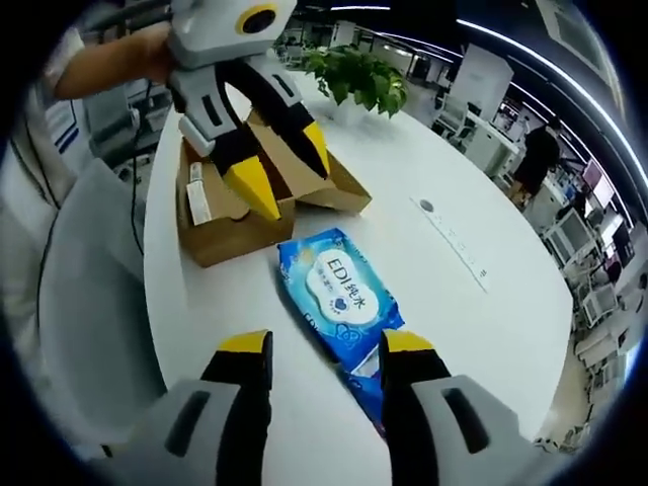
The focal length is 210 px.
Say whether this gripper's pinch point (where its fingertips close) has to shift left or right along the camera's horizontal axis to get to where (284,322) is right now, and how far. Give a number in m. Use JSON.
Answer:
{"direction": "left", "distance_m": 0.065}

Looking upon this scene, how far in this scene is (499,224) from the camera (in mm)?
514

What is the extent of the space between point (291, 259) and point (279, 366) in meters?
0.141

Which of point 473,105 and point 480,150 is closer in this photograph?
point 480,150

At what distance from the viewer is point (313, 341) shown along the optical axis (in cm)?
25.3

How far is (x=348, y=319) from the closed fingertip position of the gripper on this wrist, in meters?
0.124

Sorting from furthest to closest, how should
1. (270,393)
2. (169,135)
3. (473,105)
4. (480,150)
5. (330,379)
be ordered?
(473,105)
(480,150)
(169,135)
(330,379)
(270,393)

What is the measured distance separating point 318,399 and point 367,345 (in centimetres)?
9.2

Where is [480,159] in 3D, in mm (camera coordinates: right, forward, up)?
(2128, 2195, 1092)

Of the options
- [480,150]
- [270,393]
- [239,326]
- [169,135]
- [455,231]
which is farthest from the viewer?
[480,150]

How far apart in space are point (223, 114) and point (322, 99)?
95.1 centimetres

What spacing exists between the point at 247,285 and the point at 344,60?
2.099ft

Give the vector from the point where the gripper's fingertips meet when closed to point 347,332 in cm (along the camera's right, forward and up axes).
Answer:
(1.6, 10.8, -5.6)

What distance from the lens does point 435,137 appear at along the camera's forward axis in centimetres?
84.9

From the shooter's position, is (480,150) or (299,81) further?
(480,150)

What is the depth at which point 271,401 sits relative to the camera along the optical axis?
0.195 metres

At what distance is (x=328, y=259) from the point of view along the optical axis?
0.288m

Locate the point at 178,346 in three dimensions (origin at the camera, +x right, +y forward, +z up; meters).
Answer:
(-0.193, 0.207, -0.143)

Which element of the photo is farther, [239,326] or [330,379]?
[239,326]

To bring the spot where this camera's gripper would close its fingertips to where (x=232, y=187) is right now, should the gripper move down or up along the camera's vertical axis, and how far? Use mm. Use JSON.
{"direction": "up", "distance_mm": 89}

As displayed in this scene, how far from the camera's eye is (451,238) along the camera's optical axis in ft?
1.376

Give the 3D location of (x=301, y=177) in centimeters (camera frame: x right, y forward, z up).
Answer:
(-3.9, 34.2, 10.2)

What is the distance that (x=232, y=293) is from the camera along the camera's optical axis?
0.272 metres

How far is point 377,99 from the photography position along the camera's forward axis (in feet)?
1.878

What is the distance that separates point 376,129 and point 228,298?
750 millimetres

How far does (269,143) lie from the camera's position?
38.3cm

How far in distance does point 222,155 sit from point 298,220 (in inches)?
10.24
